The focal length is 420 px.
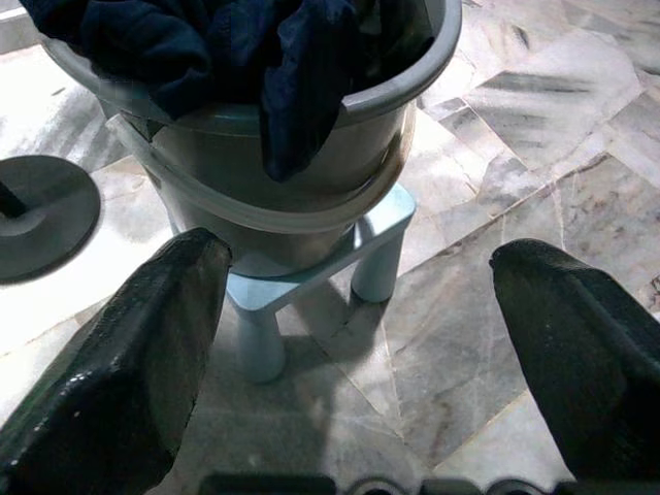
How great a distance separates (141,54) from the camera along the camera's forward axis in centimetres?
19.6

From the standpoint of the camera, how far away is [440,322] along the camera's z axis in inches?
31.20

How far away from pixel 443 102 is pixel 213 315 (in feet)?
3.65

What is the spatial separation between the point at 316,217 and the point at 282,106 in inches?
5.50

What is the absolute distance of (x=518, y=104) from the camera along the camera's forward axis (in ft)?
3.67

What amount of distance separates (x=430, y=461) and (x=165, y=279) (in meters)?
0.72

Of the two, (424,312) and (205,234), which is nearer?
(205,234)

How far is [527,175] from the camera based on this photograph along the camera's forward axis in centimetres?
99.7

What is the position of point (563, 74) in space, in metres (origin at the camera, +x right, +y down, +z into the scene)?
(0.673, -0.488, 1.203)

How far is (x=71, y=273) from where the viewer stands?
766mm

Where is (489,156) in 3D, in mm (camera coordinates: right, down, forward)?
(386, -213, 1015)

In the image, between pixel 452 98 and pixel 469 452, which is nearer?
pixel 469 452

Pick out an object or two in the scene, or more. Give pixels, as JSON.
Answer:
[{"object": "grey bucket", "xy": [340, 133]}]

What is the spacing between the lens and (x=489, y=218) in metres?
0.93

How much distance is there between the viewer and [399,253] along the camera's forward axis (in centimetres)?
67.8

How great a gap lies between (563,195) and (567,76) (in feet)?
1.47

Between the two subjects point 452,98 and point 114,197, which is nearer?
point 114,197

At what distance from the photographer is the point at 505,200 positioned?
0.95 m
